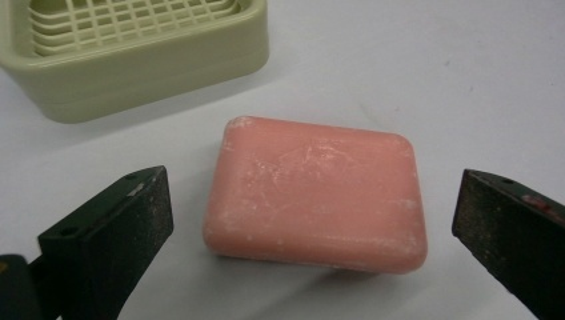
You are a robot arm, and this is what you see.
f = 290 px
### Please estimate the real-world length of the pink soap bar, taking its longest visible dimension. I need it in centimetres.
approx. 7.2cm

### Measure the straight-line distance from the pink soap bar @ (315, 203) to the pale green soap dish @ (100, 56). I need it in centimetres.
approx. 10.7cm

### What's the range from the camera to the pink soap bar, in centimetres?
approx. 9.6cm

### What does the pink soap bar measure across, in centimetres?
approx. 5.0cm

